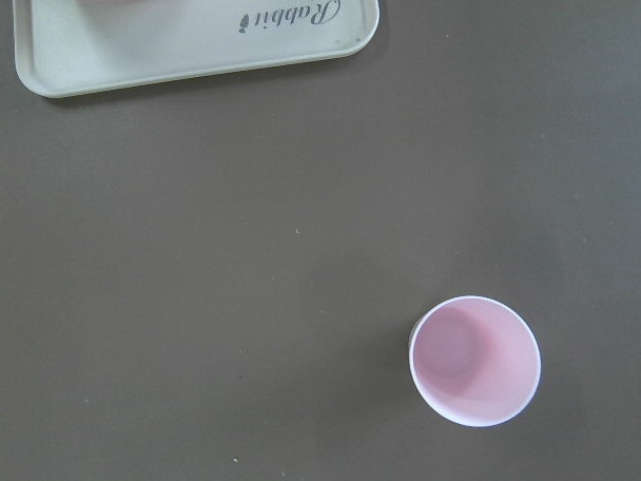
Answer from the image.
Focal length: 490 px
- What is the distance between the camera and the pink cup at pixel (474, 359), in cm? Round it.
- 37cm
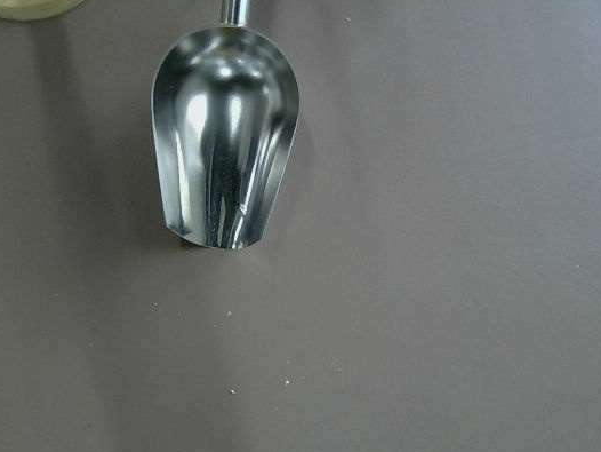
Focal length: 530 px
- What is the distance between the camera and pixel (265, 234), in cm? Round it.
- 38cm
